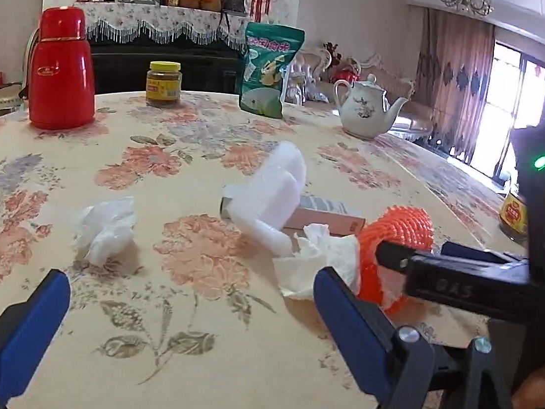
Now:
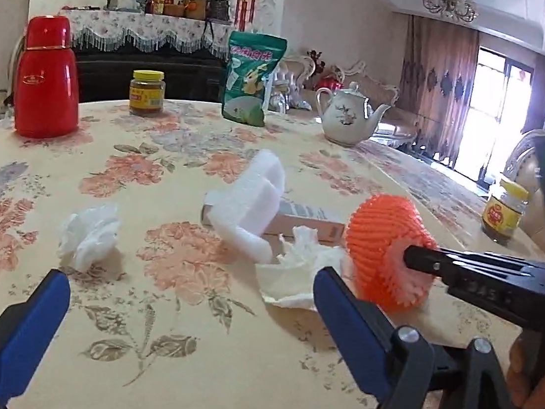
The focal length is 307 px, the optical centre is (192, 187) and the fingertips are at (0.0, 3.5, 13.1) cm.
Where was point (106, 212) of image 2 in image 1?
[121, 205]
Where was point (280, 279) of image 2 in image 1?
[297, 271]
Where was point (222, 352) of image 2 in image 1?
[240, 349]
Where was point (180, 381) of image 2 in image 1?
[197, 379]
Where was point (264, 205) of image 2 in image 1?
[285, 198]
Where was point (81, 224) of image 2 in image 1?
[96, 218]
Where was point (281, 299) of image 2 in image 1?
[299, 291]
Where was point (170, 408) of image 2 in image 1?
[186, 408]
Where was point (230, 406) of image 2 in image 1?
[246, 406]
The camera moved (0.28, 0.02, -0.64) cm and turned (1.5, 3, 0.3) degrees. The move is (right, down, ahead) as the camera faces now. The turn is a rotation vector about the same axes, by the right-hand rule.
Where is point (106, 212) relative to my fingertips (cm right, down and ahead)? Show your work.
Same point in image 1: (121, 205)
Lens distortion: small
Without the rotation = (121, 205) rotated by (-1.5, -3, -0.3) degrees = (104, 214)
Shift in x = 104 - 106 = -2 px, too small to triangulate
Depth ≈ 25.4 cm
Right of the camera ≈ -7.3 cm
Down from the camera ≈ 2.1 cm
Offset = (right, down, depth) - fingertips = (-7.3, 2.1, 25.4) - (0.0, 3.5, 13.1) = (-7.3, -1.4, 12.3) cm
Between the fingers? no
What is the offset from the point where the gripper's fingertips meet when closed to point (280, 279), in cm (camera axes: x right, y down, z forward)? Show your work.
Same point in image 1: (297, 271)
Lens distortion: small
Without the rotation = (297, 271) rotated by (-1.5, -3, -0.3) degrees = (281, 278)
Shift in x = 281 - 280 = 1 px, too small to triangulate
Depth ≈ 22.6 cm
Right of the camera ≈ 6.9 cm
Down from the camera ≈ 7.2 cm
Offset = (right, down, depth) - fingertips = (6.9, 7.2, 22.6) - (0.0, 3.5, 13.1) = (6.9, 3.7, 9.5) cm
Between the fingers? no
